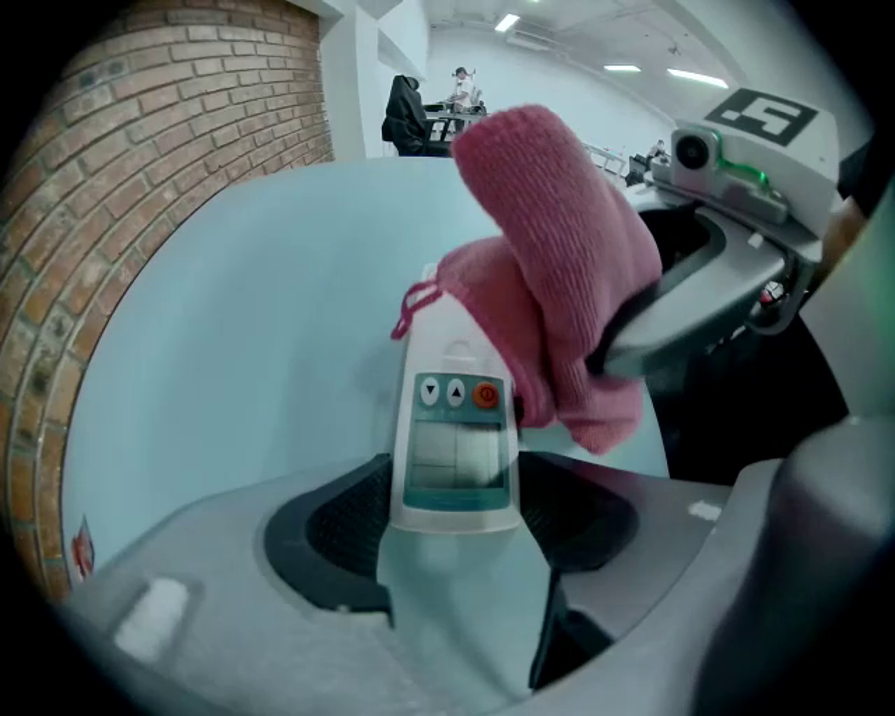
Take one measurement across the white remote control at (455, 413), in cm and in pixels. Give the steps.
Physical size ~ 5.8 cm
Endpoints: (397, 413), (515, 413)
Size in the image = 515 - 397 = 118 px
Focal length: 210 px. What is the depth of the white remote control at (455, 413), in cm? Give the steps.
Distance from the camera = focal length * physical size / size in the image = 210 * 5.8 / 118 = 10.3 cm
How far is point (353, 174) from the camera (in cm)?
28.4
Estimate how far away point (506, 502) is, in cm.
8.2
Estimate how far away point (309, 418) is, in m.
0.105
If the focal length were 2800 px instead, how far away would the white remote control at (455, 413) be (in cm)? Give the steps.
Distance from the camera = focal length * physical size / size in the image = 2800 * 5.8 / 118 = 137.6 cm
